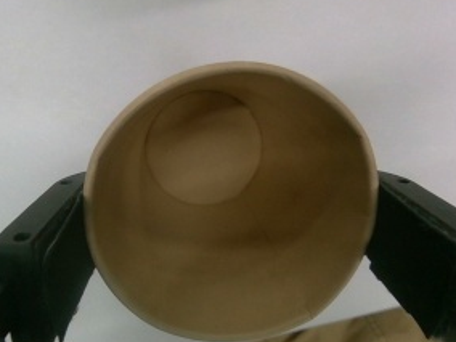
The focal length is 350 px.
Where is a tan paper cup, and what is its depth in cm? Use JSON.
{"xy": [232, 180], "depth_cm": 16.6}
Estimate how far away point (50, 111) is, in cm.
17.5
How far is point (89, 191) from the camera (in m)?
0.080
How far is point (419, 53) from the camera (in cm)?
18.8
